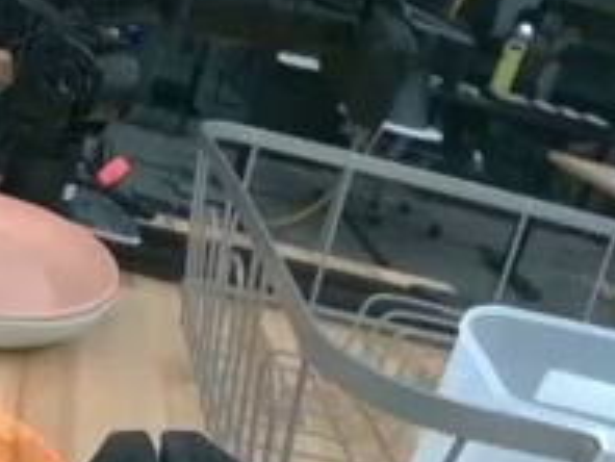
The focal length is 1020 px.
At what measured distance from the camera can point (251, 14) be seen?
0.680 m

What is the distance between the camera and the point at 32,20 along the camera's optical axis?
2.315 ft

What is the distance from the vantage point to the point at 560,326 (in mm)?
344

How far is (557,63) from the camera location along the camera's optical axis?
4402 millimetres

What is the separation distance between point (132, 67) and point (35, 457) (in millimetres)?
338

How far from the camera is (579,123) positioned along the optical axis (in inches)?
169.01

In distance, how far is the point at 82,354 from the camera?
0.579 meters

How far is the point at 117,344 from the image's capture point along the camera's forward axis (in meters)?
0.611

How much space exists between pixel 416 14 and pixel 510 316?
0.400 metres

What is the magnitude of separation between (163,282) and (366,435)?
21.7 cm

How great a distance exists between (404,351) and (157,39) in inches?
10.53

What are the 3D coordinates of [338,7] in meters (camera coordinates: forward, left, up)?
(0.685, -0.016, 0.143)

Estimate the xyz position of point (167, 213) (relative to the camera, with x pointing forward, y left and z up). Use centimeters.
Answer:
(78.2, 11.0, 1.3)

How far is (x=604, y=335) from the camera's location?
1.148ft

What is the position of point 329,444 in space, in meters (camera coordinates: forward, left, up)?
(0.572, -0.010, -0.118)

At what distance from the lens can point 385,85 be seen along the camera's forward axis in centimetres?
66.1
